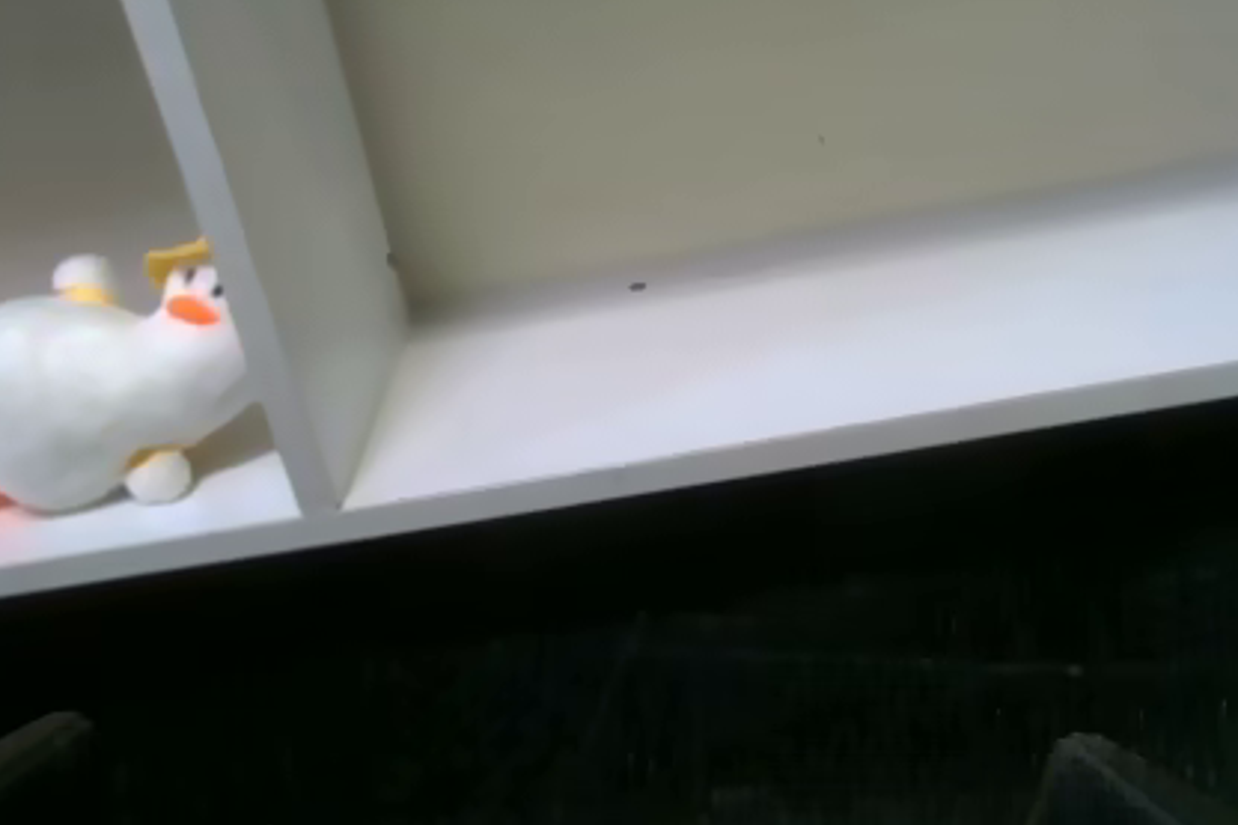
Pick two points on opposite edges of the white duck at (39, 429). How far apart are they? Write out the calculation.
Physical span ~ 7.4 cm
Endpoints: (18, 298), (52, 510)
Span in pixels = sqrt((52 - 18)**2 + (510 - 298)**2) = 215 px
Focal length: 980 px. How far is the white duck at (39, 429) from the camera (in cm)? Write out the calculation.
Distance = focal length * physical span / span in pixels = 980 * 7.4 / 215 = 33.7 cm
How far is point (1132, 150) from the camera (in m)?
0.447
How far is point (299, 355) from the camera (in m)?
0.313
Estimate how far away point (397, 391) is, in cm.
40.6
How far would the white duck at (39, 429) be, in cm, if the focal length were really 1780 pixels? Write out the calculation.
Distance = focal length * physical span / span in pixels = 1780 * 7.4 / 215 = 61.3 cm
